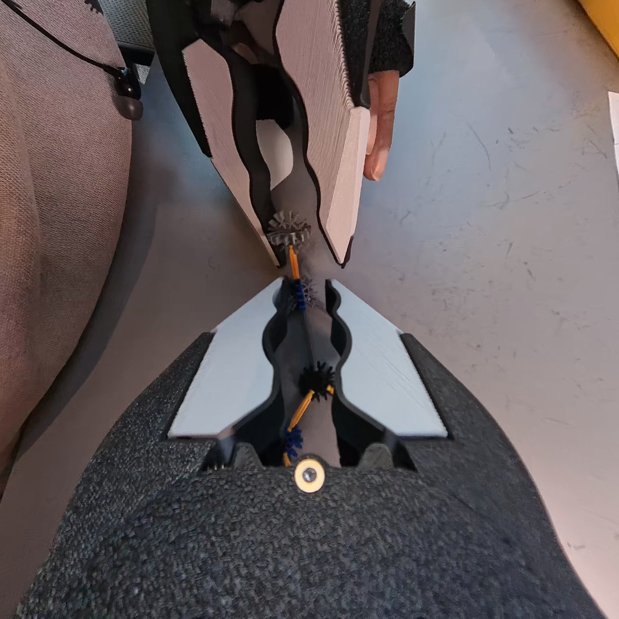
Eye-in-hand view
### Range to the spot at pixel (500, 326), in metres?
0.171 metres

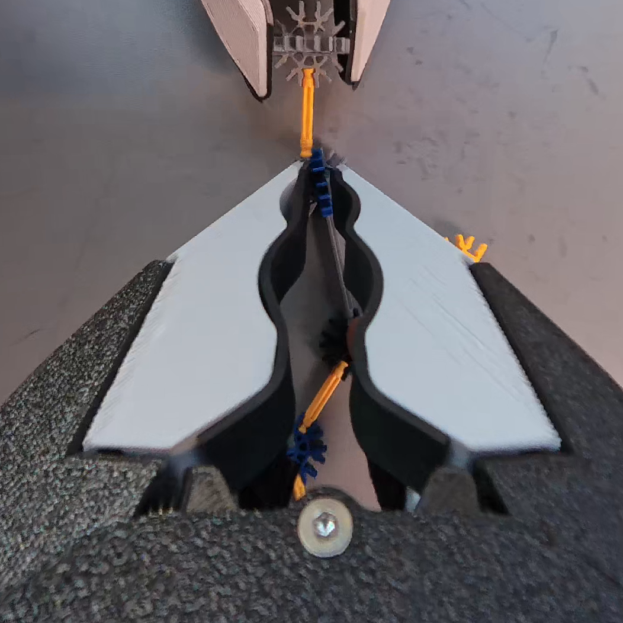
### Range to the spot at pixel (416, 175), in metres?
0.155 metres

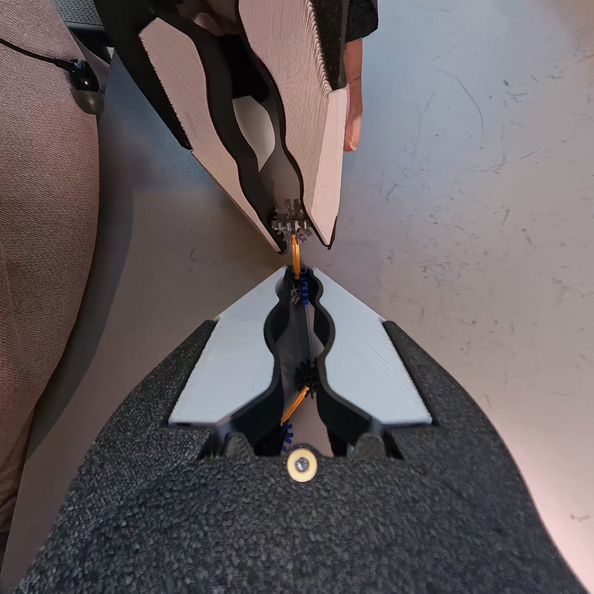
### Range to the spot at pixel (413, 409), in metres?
0.066 metres

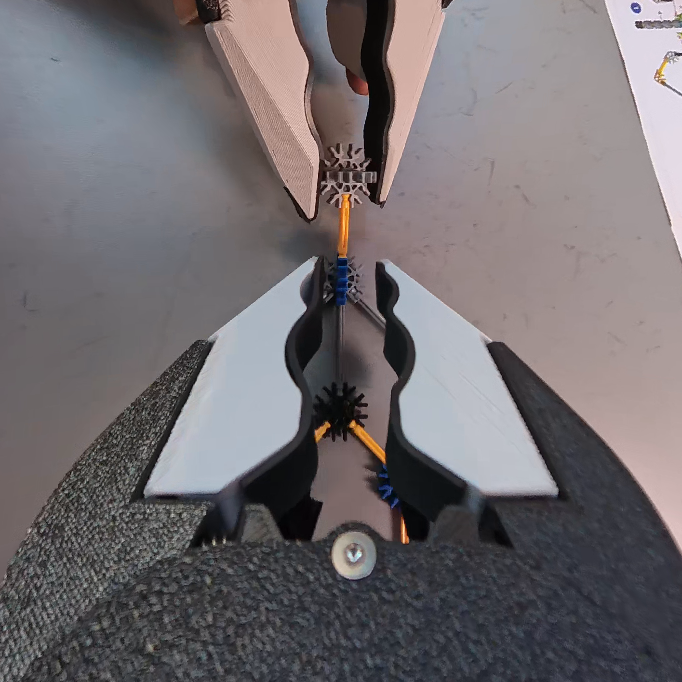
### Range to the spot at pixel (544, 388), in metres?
0.083 metres

